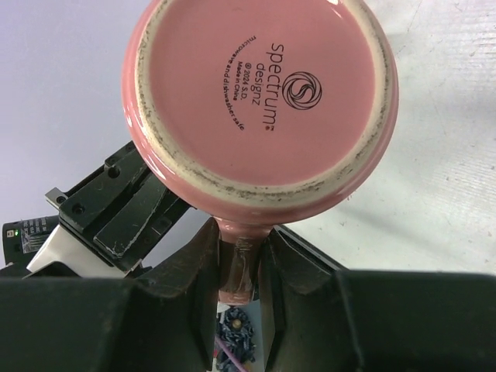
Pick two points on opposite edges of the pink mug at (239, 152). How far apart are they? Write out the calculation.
Physical size ≈ 8.1 cm
Opposite edges: (139, 152), (384, 152)
Size in pixels = 384 − 139 = 245 px
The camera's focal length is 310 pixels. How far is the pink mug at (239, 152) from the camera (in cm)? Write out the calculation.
Depth = focal length × physical size ÷ size in pixels = 310 × 8.1 ÷ 245 = 10.2 cm
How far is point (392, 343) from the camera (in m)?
0.030
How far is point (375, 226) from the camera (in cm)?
38.6
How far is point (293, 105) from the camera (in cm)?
10.1
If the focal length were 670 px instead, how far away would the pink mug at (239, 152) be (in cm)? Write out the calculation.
Depth = focal length × physical size ÷ size in pixels = 670 × 8.1 ÷ 245 = 22.2 cm
